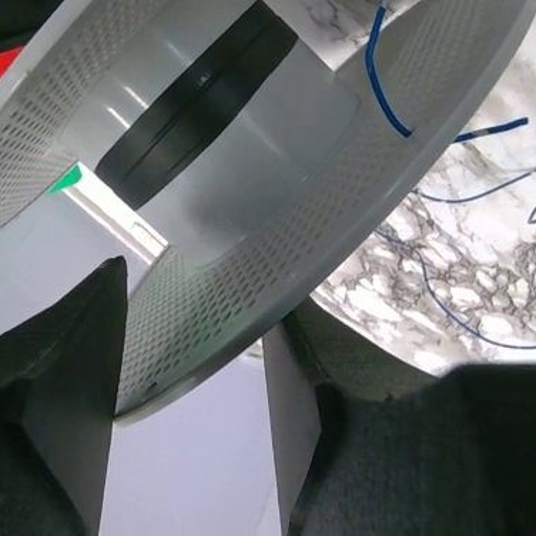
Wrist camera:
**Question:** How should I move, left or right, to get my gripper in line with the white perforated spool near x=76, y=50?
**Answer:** left

